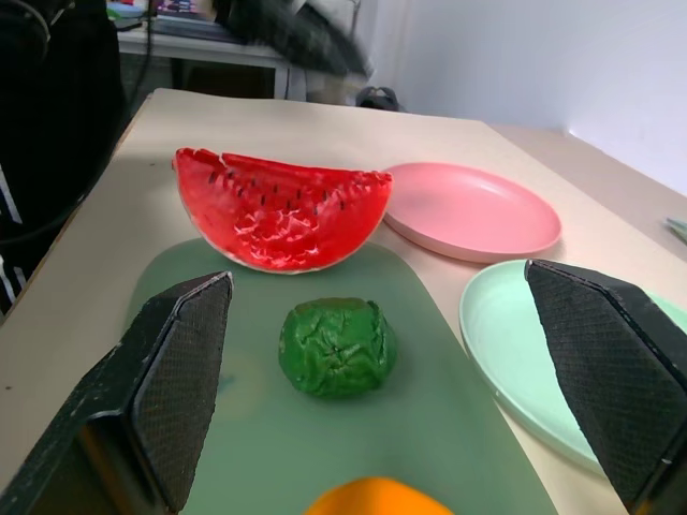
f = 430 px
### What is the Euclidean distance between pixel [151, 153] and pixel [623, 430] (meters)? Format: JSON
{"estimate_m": 0.540}

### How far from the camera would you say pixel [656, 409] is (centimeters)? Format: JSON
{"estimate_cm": 6.2}

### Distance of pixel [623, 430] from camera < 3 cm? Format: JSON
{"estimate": false}

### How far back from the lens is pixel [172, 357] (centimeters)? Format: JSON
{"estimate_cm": 6.7}

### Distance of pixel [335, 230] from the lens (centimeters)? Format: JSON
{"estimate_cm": 32.2}

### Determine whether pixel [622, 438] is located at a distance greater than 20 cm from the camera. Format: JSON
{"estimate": false}

